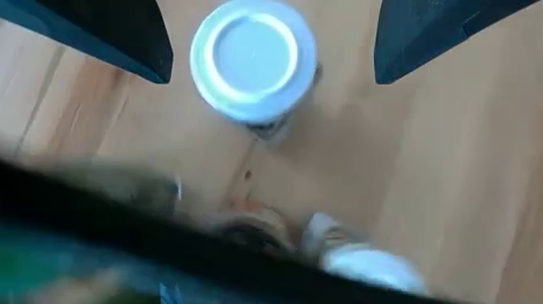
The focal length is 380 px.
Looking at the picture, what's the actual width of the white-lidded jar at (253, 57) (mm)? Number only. 47
